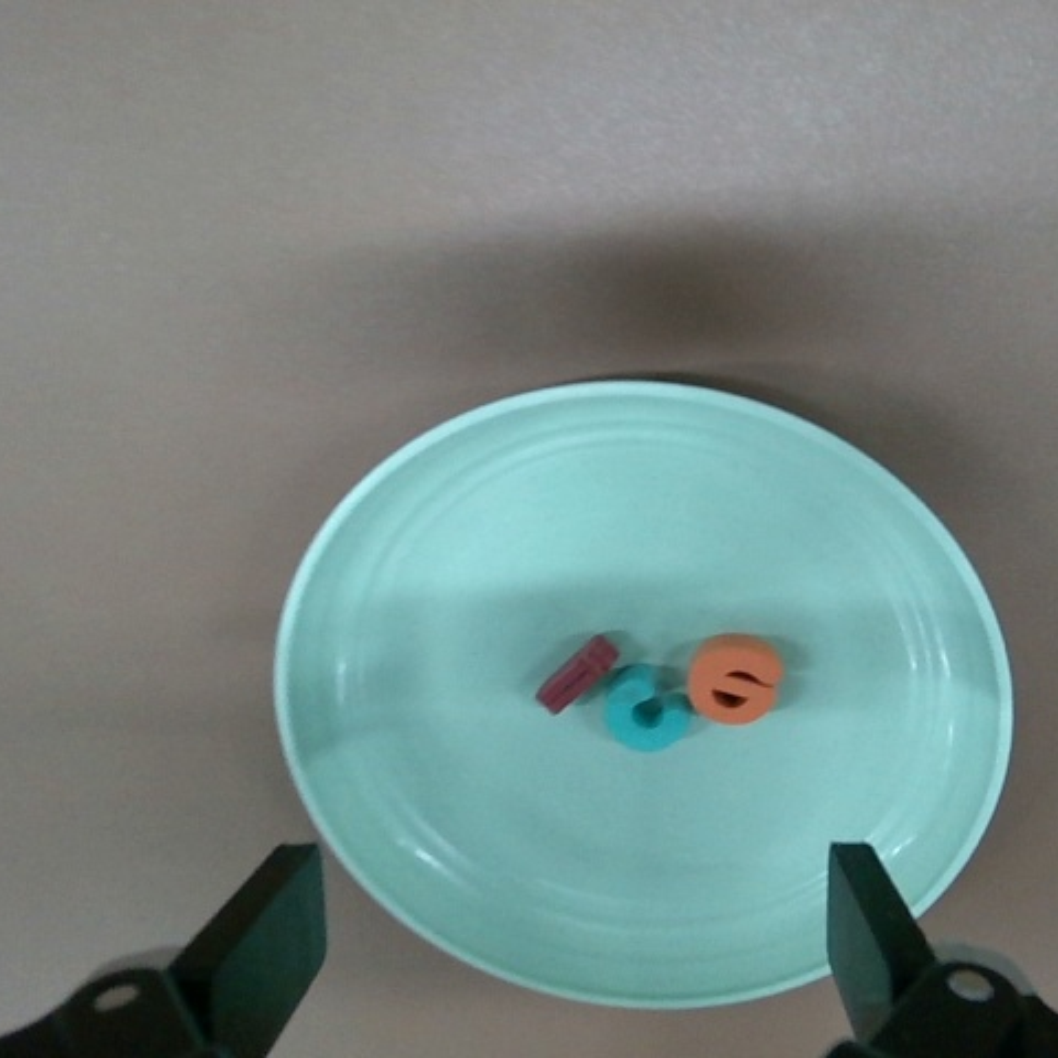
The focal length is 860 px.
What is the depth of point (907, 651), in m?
0.23
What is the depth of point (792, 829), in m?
0.26
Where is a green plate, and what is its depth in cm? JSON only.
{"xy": [430, 576], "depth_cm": 23.1}
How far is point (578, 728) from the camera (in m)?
0.25
